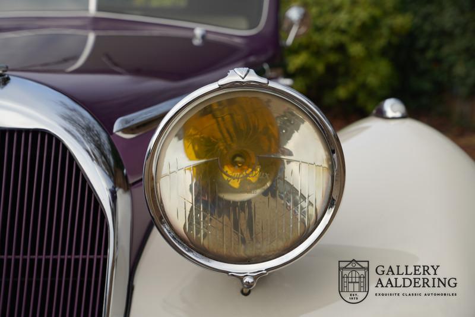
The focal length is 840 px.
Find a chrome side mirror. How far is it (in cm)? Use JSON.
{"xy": [295, 23], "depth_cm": 260.3}
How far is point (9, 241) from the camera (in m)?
1.52
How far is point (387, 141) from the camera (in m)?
1.76
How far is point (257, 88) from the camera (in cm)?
136.3
